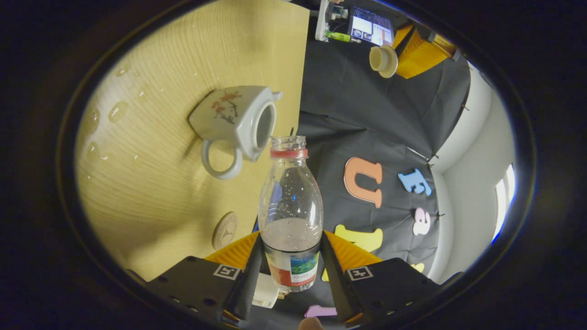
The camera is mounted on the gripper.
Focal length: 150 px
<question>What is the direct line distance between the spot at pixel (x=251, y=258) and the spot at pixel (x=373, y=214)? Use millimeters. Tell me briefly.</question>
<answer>Looks like 774 mm.</answer>
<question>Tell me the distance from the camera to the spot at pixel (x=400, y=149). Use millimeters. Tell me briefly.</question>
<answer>Maybe 826 mm.</answer>
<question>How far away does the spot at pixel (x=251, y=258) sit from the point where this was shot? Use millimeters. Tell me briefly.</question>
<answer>Around 80 mm.</answer>
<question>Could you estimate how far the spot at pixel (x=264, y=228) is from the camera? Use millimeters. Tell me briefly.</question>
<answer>Looks like 106 mm.</answer>
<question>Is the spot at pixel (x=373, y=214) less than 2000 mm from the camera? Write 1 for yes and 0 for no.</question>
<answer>1</answer>
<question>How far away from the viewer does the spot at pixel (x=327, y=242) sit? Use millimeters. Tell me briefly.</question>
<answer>105 mm, roughly.</answer>
